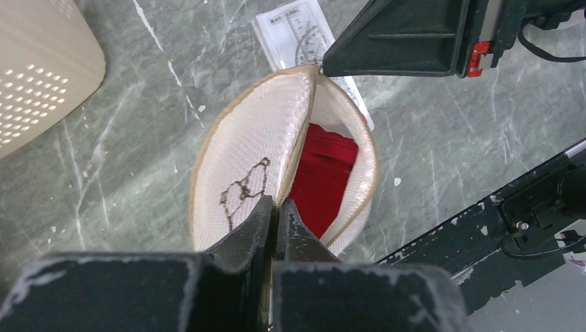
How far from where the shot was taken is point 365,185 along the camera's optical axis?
17.3cm

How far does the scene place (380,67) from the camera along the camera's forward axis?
0.194 metres

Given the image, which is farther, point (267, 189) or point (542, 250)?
point (542, 250)

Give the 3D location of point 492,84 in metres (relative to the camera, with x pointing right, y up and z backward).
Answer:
(0.253, 0.106, -0.373)

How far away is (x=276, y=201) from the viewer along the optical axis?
134 millimetres

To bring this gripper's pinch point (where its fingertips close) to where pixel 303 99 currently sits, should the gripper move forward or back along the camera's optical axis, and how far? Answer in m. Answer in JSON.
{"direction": "forward", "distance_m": 0.022}

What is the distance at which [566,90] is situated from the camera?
384mm

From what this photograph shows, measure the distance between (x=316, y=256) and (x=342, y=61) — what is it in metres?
0.152

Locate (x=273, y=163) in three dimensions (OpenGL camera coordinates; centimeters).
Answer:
(-1.0, 0.2, -15.8)

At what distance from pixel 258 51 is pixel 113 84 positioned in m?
0.165

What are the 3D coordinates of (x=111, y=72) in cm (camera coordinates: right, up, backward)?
(-19.9, 10.5, -32.6)

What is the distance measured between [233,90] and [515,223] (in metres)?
0.377

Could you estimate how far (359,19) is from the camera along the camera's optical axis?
0.598 feet

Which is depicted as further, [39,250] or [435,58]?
[39,250]

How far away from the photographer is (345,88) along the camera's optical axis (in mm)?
350

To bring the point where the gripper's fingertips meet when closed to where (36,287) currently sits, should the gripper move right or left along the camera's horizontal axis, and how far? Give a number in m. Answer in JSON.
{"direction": "left", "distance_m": 0.021}

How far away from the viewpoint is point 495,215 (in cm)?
37.2

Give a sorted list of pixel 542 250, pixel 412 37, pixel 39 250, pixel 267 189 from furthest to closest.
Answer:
pixel 542 250 → pixel 39 250 → pixel 412 37 → pixel 267 189

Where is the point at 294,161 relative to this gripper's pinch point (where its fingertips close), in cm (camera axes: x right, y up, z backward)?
(0.7, 2.1, 0.0)

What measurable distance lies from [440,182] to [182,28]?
1.159 feet

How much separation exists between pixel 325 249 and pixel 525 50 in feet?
1.468

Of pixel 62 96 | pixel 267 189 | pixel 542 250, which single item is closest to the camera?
pixel 267 189

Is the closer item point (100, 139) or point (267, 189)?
point (267, 189)

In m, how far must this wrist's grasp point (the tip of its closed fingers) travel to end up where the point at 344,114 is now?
0.080

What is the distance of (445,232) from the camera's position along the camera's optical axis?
364 millimetres

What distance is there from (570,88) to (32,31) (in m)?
0.575

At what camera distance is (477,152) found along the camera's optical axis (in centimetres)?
37.0
